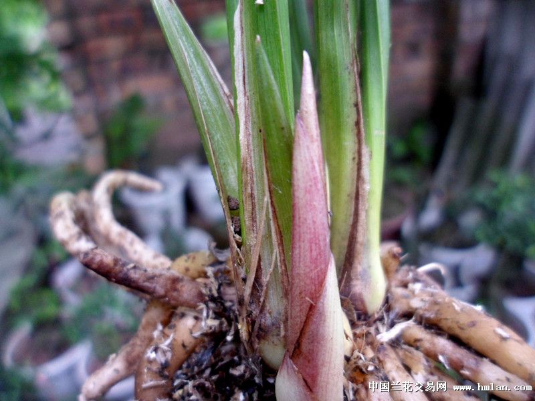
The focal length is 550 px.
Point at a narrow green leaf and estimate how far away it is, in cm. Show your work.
Position in the image: (276, 149)
Opposite edges: (258, 41), (288, 261)
Apparent span = sqrt((288 - 258)^2 + (261 - 41)^2) = 222 px
True span ≈ 4.2 cm
Depth = focal length * true span / apparent span = 550 * 4.2 / 222 = 10.4 cm
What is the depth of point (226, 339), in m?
0.122
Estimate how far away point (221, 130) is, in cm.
11.4
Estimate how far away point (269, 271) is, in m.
0.111
